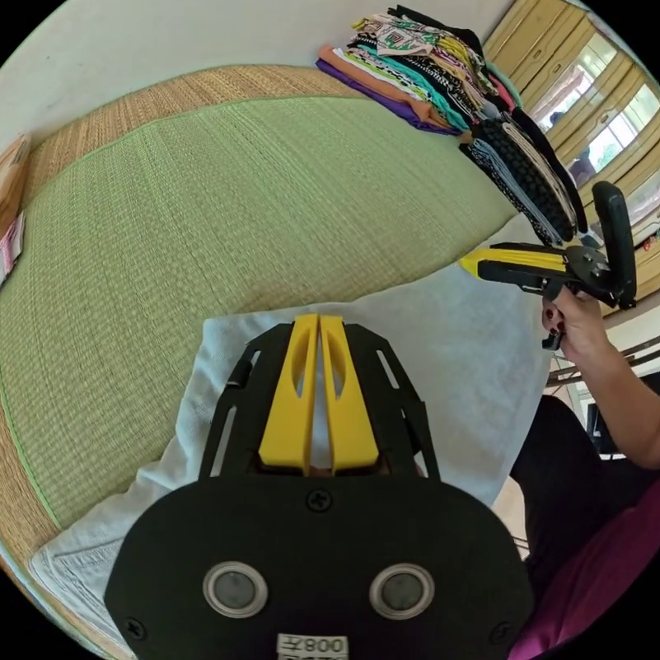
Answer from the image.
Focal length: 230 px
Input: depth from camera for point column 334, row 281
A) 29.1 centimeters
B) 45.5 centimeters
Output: A
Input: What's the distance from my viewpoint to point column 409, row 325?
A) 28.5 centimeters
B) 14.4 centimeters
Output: A
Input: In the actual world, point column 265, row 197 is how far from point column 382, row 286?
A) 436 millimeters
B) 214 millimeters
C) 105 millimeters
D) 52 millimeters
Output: B
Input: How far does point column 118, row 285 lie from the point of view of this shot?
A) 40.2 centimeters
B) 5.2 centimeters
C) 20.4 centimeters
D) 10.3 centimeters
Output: C
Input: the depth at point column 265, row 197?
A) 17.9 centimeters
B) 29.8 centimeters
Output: B
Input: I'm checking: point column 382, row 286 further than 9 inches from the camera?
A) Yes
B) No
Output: A
